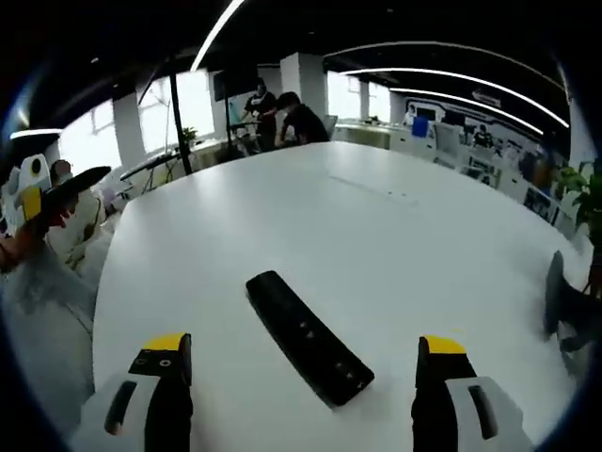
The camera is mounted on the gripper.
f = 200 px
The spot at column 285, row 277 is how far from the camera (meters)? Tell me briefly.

Around 0.218 m.

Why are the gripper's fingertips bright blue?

The gripper's fingertips are yellow on top, not blue.

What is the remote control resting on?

the white table

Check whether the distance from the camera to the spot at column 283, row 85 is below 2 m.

no

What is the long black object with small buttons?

a remote control

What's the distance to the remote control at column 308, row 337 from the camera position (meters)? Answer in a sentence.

The depth is 0.142 m.

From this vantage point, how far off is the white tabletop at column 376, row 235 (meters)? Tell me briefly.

About 0.273 m.

